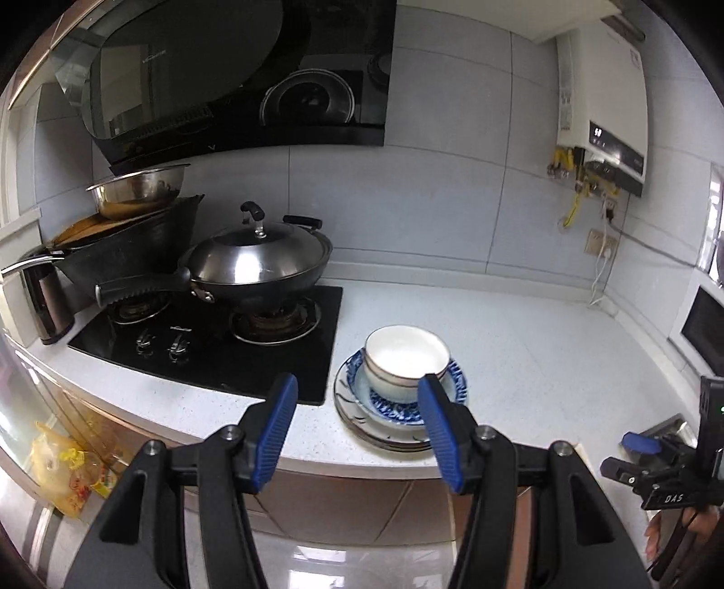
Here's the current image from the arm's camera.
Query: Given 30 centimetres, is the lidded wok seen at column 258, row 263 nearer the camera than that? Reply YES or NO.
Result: NO
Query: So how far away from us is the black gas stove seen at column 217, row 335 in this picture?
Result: around 52.0 centimetres
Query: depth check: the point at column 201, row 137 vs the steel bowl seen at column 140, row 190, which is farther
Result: the point at column 201, row 137
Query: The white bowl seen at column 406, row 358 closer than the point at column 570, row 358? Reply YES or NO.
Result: YES
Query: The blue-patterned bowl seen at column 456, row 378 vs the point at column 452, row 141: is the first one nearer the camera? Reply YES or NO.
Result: YES
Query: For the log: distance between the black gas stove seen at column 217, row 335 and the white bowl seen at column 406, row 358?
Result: around 39.0 centimetres
